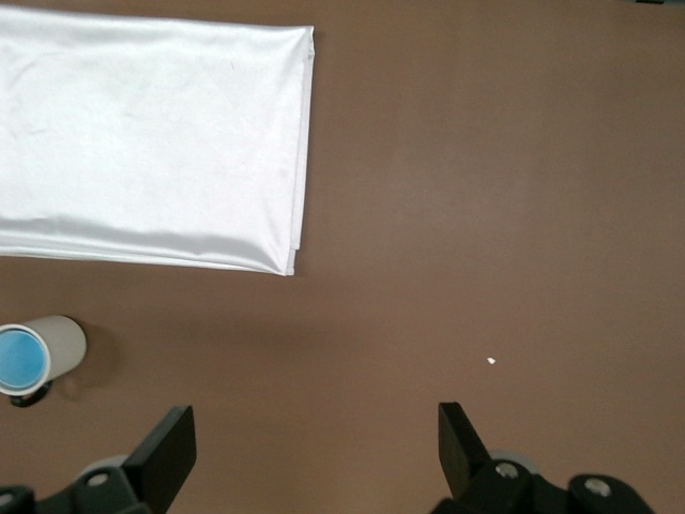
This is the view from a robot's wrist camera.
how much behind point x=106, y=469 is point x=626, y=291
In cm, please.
48.3 centimetres, approximately.
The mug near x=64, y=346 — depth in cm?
Approximately 57.1 centimetres.
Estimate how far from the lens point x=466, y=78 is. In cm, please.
About 58.2 centimetres from the camera.
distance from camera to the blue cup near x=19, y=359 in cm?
It's roughly 54.1 centimetres from the lens.
